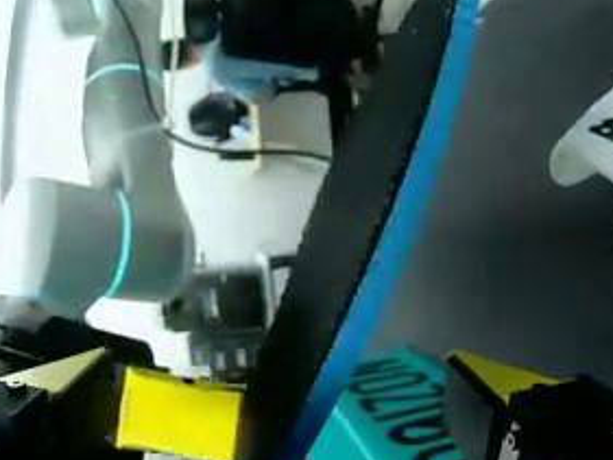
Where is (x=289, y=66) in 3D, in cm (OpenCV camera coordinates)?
(-7.7, -76.0, 205.3)

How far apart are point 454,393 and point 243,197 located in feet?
9.935

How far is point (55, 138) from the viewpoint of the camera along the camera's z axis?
285.1 centimetres

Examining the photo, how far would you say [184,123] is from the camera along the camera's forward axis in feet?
9.967

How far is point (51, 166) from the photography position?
2.852 metres

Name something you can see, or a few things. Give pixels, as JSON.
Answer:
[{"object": "insole", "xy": [345, 264]}]

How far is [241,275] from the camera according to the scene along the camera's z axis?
270.5cm

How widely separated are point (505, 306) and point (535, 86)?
211mm

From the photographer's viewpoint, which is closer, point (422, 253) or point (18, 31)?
point (422, 253)

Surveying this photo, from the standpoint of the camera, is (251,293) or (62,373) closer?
(62,373)

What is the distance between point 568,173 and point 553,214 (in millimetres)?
243

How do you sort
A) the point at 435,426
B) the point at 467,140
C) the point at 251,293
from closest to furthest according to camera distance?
1. the point at 435,426
2. the point at 467,140
3. the point at 251,293

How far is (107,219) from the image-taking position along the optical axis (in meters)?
0.360

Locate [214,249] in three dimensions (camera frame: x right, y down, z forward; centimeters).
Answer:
(-61.2, 13.6, 305.2)

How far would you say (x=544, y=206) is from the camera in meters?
0.357

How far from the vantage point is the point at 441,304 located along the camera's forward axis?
555mm

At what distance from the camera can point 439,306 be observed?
22.21 inches

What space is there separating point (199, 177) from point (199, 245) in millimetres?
455
